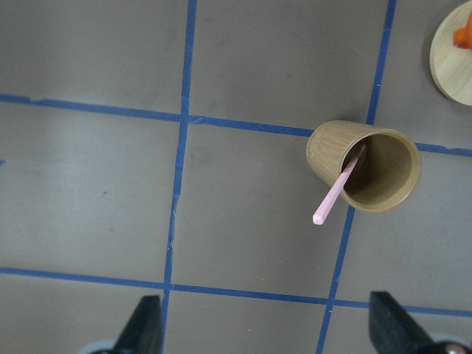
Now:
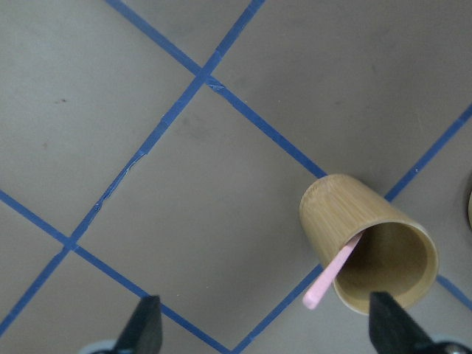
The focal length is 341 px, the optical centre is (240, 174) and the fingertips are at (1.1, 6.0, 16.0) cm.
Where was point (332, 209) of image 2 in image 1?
[324, 154]
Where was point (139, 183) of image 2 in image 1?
[187, 217]
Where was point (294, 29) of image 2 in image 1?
[225, 47]
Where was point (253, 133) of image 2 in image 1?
[242, 135]
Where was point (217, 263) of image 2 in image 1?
[275, 240]
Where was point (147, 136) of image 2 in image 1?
[173, 182]
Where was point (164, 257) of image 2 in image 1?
[235, 258]
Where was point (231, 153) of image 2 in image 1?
[236, 158]
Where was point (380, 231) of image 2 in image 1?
[373, 146]
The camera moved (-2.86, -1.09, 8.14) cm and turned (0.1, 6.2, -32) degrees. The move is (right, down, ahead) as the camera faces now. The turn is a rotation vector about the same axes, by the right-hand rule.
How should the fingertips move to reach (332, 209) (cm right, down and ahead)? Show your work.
Same point in image 1: (324, 154)
Lens distortion: small
Corrected for the turn = (324, 154) rotated by (-0.1, -6.2, 32) degrees = (285, 192)
Parallax in x = 285 - 332 = -47 px
Pixels from centre = 285 - 240 = 45 px
Depth = (focal length * move right - pixels from centre * move ahead) / parallax = (341 * (-2.86) - 45 * 8.14) / (-47) = (-975.26 - 366.3) / (-47) = -1341.56 / (-47) = 28.5 cm
Right of the camera = (x - centre x) * depth / focal length = (332 - 240) * 28.5 / 341 = 7.7 cm
Down from the camera = (y - centre y) * depth / focal length = (209 - 174) * 28.5 / 341 = 2.9 cm
Offset = (right, down, depth) - fingertips = (7.7, 2.9, 28.5) - (1.1, 6.0, 16.0) = (6.6, -3.1, 12.5) cm
Between the fingers? no
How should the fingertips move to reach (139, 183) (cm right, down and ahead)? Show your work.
Same point in image 1: (187, 217)
Lens distortion: small
Corrected for the turn = (187, 217) rotated by (-0.1, -6.2, 32) degrees = (135, 173)
Parallax in y = 173 - 183 = -10 px
Pixels from centre = 173 - 174 = -1 px
Depth = (focal length * move down - pixels from centre * move ahead) / parallax = (341 * (-1.09) - (-1) * 8.14) / (-10) = (-371.69 - (-8.14)) / (-10) = -363.55 / (-10) = 36.4 cm
Right of the camera = (x - centre x) * depth / focal length = (139 - 240) * 36.4 / 341 = -10.8 cm
Down from the camera = (y - centre y) * depth / focal length = (183 - 174) * 36.4 / 341 = 1.0 cm
Offset = (right, down, depth) - fingertips = (-10.8, 1.0, 36.4) - (1.1, 6.0, 16.0) = (-11.9, -5.0, 20.4) cm
Between the fingers? no
